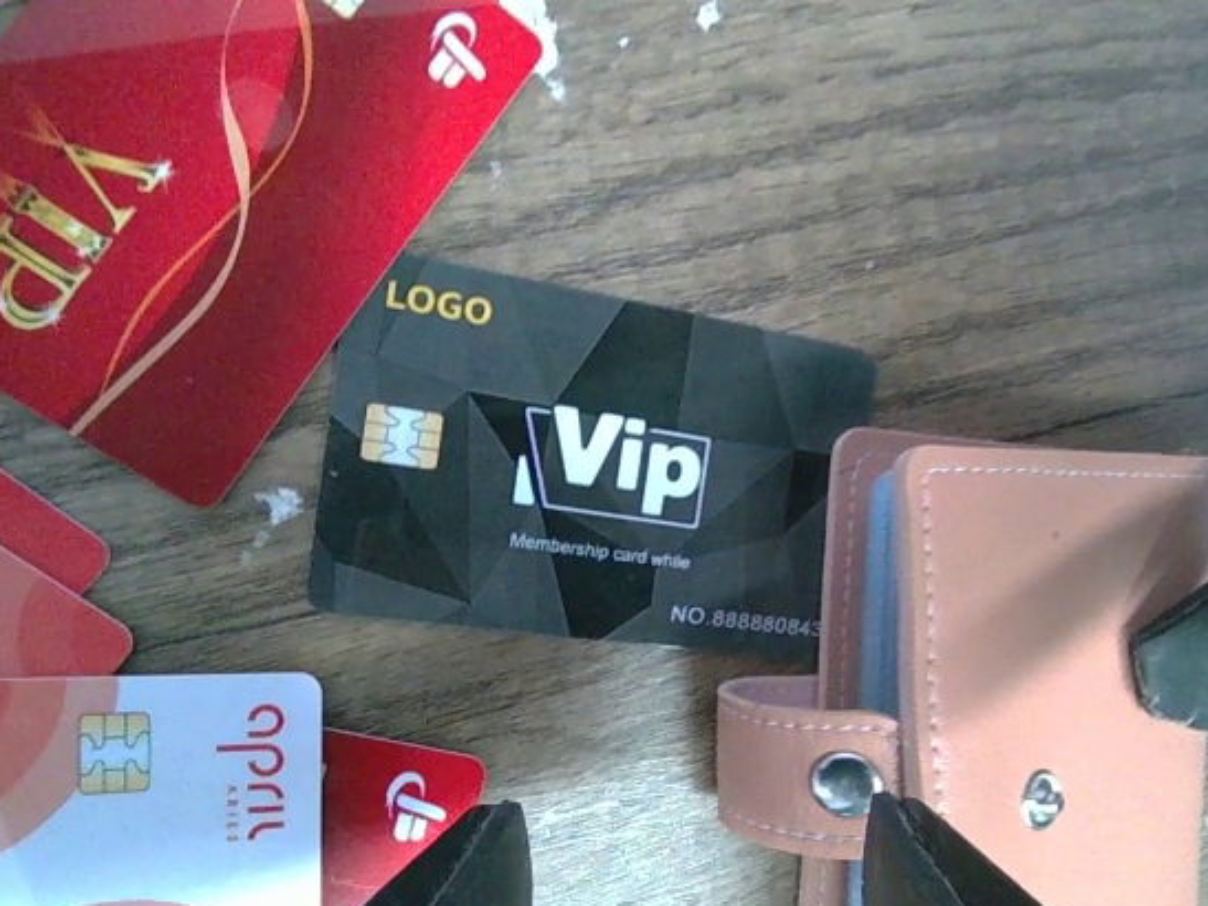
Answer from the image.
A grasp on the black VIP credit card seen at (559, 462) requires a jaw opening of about 5.4 cm.
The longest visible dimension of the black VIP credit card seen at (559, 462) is 7.9 cm.
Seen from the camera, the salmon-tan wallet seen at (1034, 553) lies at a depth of 13.1 cm.
